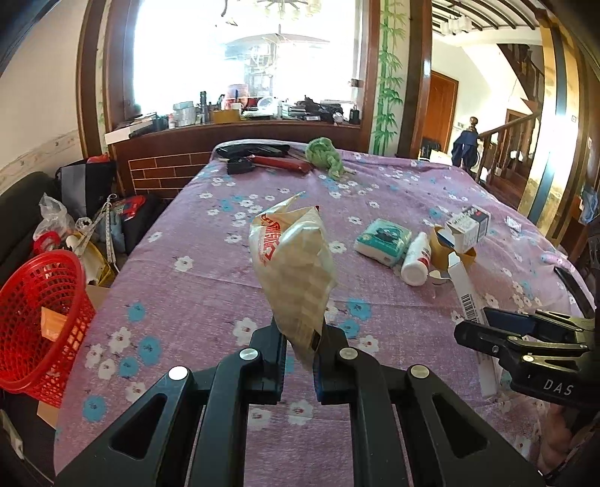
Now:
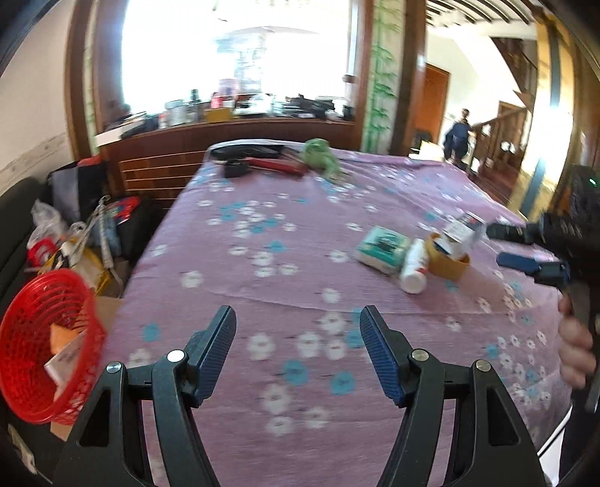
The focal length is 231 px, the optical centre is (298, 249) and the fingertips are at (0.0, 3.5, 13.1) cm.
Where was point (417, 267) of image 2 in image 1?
[418, 257]
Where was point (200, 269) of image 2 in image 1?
[192, 255]
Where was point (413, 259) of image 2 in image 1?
[414, 249]
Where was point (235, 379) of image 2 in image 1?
[212, 364]
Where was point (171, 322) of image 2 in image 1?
[157, 304]
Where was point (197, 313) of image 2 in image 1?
[184, 296]
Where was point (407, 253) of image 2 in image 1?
[408, 245]
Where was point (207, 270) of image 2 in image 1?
[199, 256]
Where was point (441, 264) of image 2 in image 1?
[444, 257]
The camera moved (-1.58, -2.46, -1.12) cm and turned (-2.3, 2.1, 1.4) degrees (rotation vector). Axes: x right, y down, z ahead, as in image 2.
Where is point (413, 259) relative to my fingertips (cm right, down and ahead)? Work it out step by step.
In image 1: (414, 249)
Lens distortion: small
Corrected for the turn = (414, 249) rotated by (2.3, -2.1, -1.4) degrees = (404, 237)
Disparity in y = 237 - 259 = -22 px
Pixels from centre = 237 - 249 = -12 px
Depth = (focal length · move down - pixels from centre · move ahead) / disparity = (231 · (-2.46) - (-12) · (-1.12)) / (-22) = (-568.26 - 13.44) / (-22) = -581.7 / (-22) = 26.4 cm
Right of the camera ≈ 14.4 cm
Down from the camera ≈ 1.3 cm
Offset = (right, down, depth) - fingertips = (14.4, 1.3, 26.4) - (0.0, 3.5, 13.1) = (14.4, -2.2, 13.3) cm
Would closing now pinch that exact spot? no
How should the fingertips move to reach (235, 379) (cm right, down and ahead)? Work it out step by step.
In image 1: (212, 364)
Lens distortion: large, but it has little effect on this depth
Corrected for the turn = (212, 364) rotated by (2.3, -2.1, -1.4) degrees = (207, 356)
Disparity in x = 207 - 235 = -28 px
Pixels from centre = 207 - 298 = -91 px
Depth = (focal length · move right - pixels from centre · move ahead) / disparity = (231 · (-1.58) - (-91) · (-1.12)) / (-28) = (-364.98 - 101.92) / (-28) = -466.9 / (-28) = 16.7 cm
Right of the camera ≈ -5.3 cm
Down from the camera ≈ 11.0 cm
Offset = (right, down, depth) - fingertips = (-5.3, 11.0, 16.7) - (0.0, 3.5, 13.1) = (-5.3, 7.5, 3.6) cm
Would closing now pinch that exact spot? no
